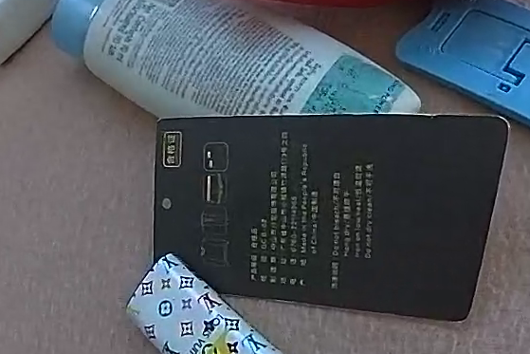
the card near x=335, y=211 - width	4.8 centimeters
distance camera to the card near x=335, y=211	14.4 centimeters
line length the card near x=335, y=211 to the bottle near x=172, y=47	7.1 centimeters
